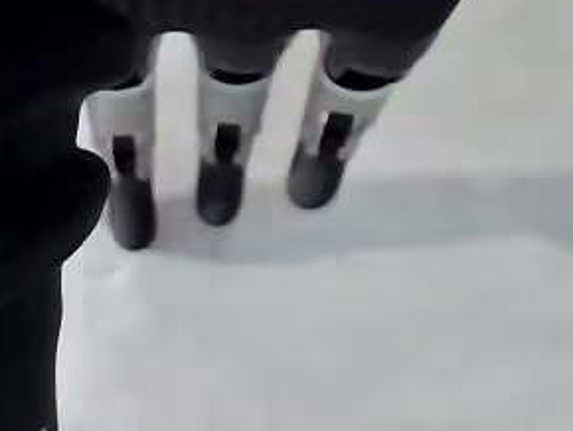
(1) Going by depth from the camera, is point (121, 34) the nearer one relative to point (338, 8)? Return a boolean.
Solution: true
(2) Depth estimate for point (28, 131), please. (Unit: meters) A rough figure will do. Tell me briefly.
Solution: 0.05 metres or so.
(3) Work out how far point (99, 186) is from the camera's viewpoint. (Unit: meters) A rough figure will do. Answer in a sentence.
Solution: I'd estimate 0.06 metres.
(4) Out of point (224, 214) and point (78, 220), which is closer in? Tell me briefly.
Solution: Point (78, 220), by the look of it.
(5) Depth reading at point (89, 48)? (Unit: meters) A rough figure will do. Tell me briefly.
Solution: Close to 0.06 metres.
(6) Report the point-to-point distance between point (338, 8) and point (78, 220). (Unit: meters) A rough figure will do. Tell me briefly.
Solution: Somewhere around 0.06 metres.
(7) How far is point (89, 48) from point (28, 131)? (Unit: meters) A rough figure will do. Tell me briefly.
Solution: About 0.01 metres apart.
